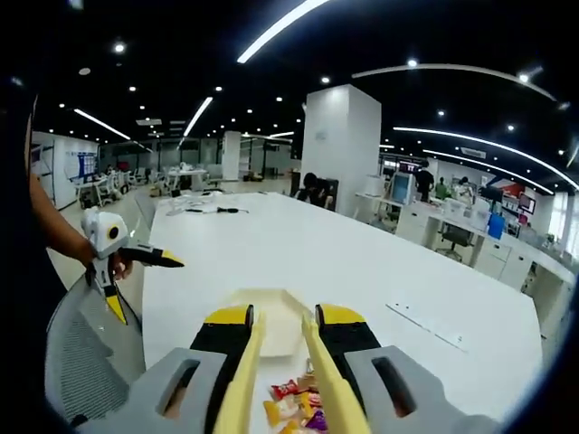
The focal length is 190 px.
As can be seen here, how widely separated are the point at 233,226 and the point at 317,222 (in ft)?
1.573

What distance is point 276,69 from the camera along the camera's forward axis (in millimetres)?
2448

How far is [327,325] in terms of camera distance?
0.080 metres

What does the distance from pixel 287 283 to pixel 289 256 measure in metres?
0.168

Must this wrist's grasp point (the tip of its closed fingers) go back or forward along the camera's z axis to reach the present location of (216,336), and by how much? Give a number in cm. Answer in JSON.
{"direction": "back", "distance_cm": 6.0}

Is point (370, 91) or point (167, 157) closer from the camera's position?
point (370, 91)

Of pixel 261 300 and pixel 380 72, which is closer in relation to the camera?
pixel 261 300

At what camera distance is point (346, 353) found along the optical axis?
0.193ft

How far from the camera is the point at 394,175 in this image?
219.2 centimetres

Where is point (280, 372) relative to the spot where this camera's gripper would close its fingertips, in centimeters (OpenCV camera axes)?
(-2.0, 20.9, 13.1)

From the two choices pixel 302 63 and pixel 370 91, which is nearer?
pixel 302 63

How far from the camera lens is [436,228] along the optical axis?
82.91 inches

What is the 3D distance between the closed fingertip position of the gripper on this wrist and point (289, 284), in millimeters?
420

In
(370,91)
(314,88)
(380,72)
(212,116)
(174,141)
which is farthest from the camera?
(174,141)

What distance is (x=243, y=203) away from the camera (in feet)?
4.756

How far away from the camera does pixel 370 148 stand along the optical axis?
2967 millimetres

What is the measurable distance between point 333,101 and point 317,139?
0.752m

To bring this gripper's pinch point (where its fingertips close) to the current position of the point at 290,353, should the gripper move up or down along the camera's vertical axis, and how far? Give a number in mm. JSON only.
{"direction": "down", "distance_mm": 181}

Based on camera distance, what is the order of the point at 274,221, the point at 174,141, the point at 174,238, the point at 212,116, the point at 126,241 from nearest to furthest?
the point at 126,241, the point at 174,238, the point at 274,221, the point at 212,116, the point at 174,141

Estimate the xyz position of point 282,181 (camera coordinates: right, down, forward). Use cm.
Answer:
(-7.9, -108.8, 508.7)

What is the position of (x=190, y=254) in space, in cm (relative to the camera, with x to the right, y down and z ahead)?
(-34.8, 12.1, 63.2)

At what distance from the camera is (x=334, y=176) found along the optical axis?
292.2 cm

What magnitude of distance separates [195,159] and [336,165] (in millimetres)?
4837

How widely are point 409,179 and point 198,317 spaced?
2.397 metres

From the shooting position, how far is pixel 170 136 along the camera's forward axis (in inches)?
207.33

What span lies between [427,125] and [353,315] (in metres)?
5.476

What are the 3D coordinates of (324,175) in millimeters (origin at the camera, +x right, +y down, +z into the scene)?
(642, -759, 3069)
